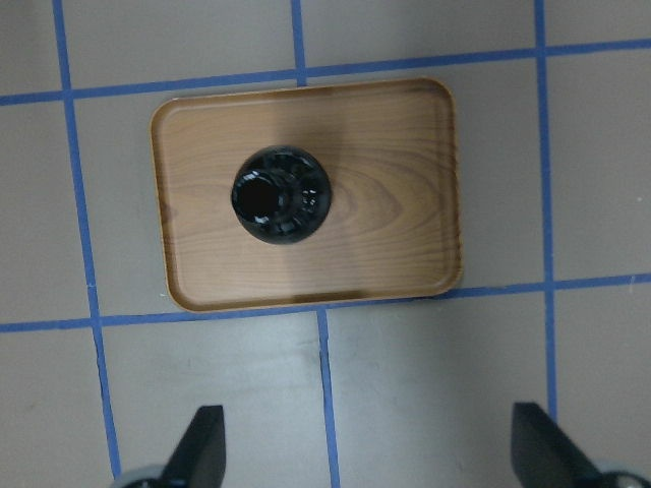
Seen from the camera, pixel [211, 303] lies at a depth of 0.502 meters.
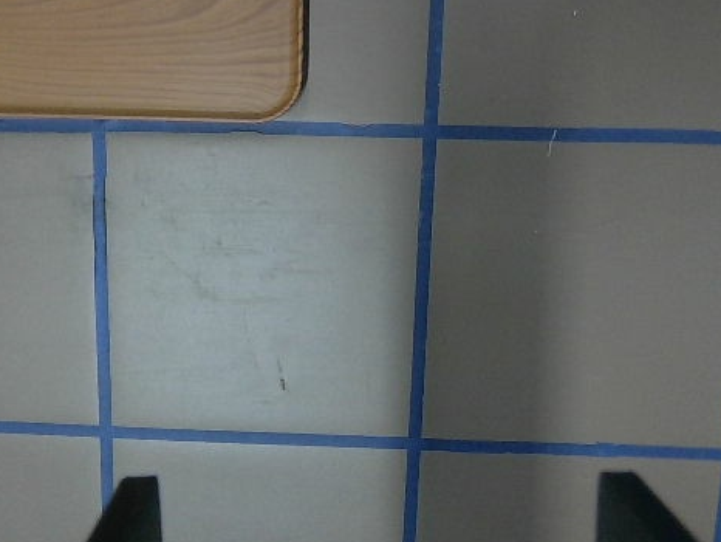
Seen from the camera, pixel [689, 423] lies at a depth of 0.563 meters.
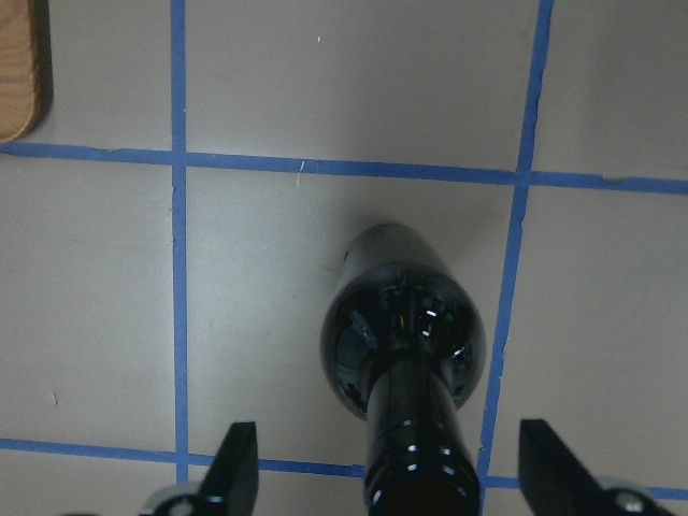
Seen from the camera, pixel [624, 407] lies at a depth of 0.377 meters.
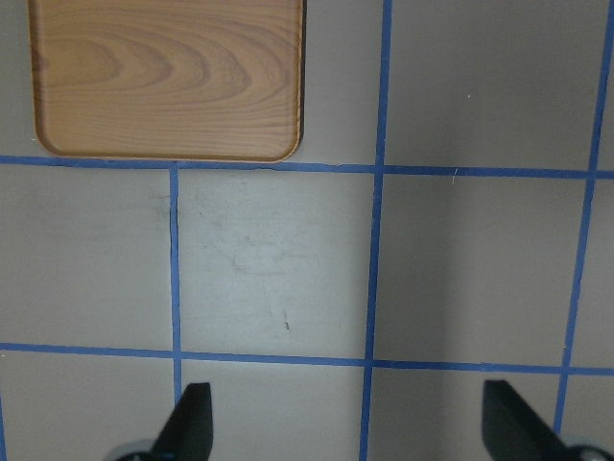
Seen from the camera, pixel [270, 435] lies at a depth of 0.572 meters.
